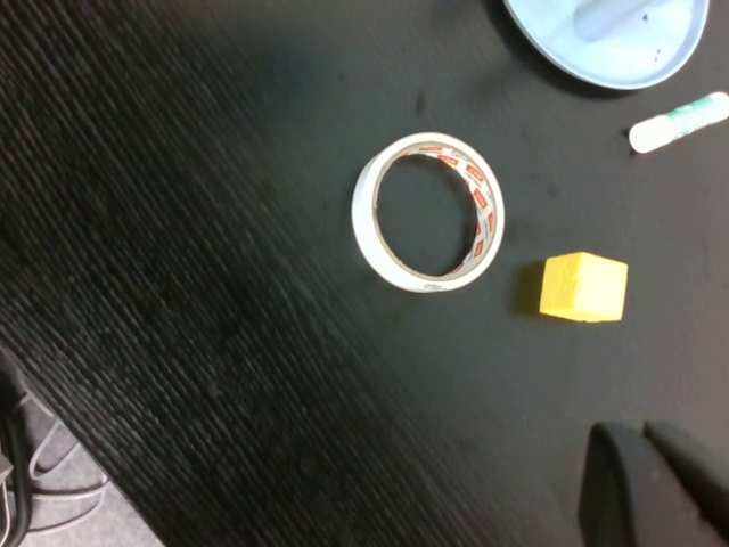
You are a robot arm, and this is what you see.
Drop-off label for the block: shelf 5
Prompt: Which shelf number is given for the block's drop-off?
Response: The block should go on shelf 5.

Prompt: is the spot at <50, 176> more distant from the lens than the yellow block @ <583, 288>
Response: Nope

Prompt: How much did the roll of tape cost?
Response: Can't tell from the photo.

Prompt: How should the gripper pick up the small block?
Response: Grip it gently by two opposite sides.

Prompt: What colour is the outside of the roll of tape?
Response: The outside of the tape roll is white.

